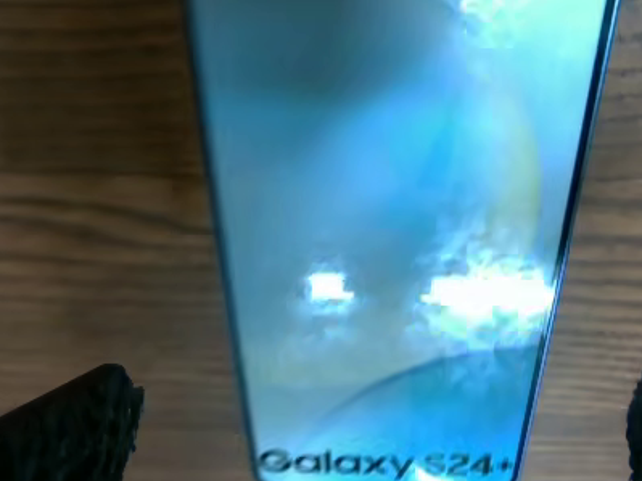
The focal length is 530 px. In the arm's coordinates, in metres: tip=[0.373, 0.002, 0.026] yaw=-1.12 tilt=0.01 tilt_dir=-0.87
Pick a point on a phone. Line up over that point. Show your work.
Phone: at (401, 37)
Going straight down, the gripper lands at: (386, 311)
Offset right in the image ≈ 0.002 m
Offset up in the image ≈ 0.059 m
Image right, in the arm's axes = (cos(yaw), sin(yaw)) = (cos(-1.12), sin(-1.12)) = (0.436, -0.900)
Image up, in the arm's axes = (-sin(yaw), cos(yaw)) = (0.900, 0.436)
Move = offset right · image right + offset up · image up = 0.002 · (0.436, -0.900) + 0.059 · (0.900, 0.436) = (0.054, 0.024) m
Target = tip + move = (0.373, 0.002) + (0.054, 0.024) = (0.427, 0.026) m
Distance to move = √(0.054² + 0.024²) = 0.059 m
Lined up before the move (within 0.02 m)? 0.059 ≥ 0.02, so no
